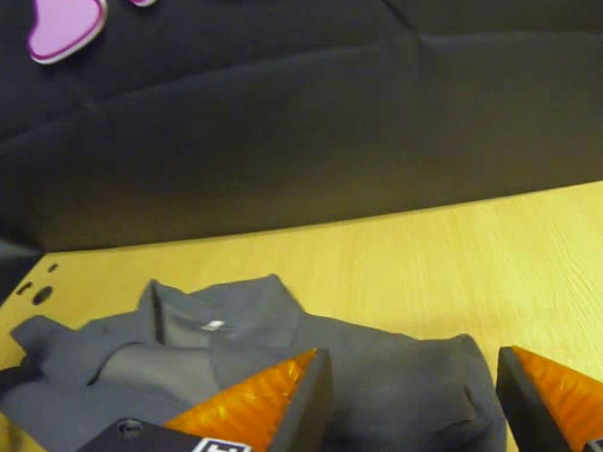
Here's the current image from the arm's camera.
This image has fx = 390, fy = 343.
closer one? the collar seen at [213, 325] / point [425, 346] Point [425, 346].
Is point [390, 66] out past 0.2 m from the camera? Write 1 for yes and 0 for no. 1
What's the length of the vector from the grey garment seen at [399, 433] to point [358, 22]? 0.34 m.
Any idea how far point [390, 66] is from the collar seen at [213, 325]? 0.32 m.
Compute the norm of the vector from point [172, 385] to point [425, 346]. 0.23 m.
What's farther from the viewpoint: point [358, 22] or the grey garment seen at [399, 433]? Point [358, 22].
Camera distance of point [172, 385]? 0.31 m.
What is the true 3D distance from point [359, 93] to point [283, 437]? 0.30 m.
